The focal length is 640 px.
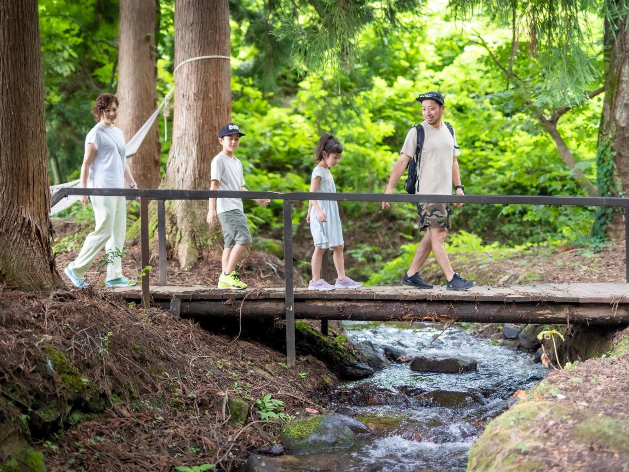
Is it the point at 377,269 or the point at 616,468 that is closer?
the point at 616,468

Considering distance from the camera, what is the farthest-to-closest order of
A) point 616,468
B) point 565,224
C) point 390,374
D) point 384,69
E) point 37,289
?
point 384,69 → point 565,224 → point 390,374 → point 37,289 → point 616,468

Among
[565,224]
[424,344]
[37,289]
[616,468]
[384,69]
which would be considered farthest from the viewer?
[384,69]

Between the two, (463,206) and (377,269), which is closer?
(377,269)

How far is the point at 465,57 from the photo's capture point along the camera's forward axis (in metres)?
13.1

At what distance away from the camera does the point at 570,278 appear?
8416 mm

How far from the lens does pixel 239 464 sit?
425 cm

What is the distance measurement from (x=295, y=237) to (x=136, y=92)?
5.19m

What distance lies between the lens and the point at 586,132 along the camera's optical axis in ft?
39.2

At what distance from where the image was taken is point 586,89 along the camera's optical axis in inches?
292

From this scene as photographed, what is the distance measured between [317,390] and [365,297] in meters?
0.98

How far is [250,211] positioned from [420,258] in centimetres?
776

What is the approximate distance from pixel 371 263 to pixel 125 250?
22.4ft

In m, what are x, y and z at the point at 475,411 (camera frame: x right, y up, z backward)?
(1.42, -1.55, -5.62)

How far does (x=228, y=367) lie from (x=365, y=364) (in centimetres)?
207

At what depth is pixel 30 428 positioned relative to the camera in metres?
3.62

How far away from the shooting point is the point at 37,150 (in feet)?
15.5

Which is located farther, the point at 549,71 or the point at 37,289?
the point at 549,71

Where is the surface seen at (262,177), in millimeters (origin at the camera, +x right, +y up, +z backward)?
(-1075, 1206, -13135)

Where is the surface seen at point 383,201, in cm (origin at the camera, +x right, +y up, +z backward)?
(65, 33, -604)

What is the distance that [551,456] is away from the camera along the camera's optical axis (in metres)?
3.36

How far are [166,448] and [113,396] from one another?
0.52 metres

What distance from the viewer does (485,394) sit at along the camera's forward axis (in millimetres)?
6138
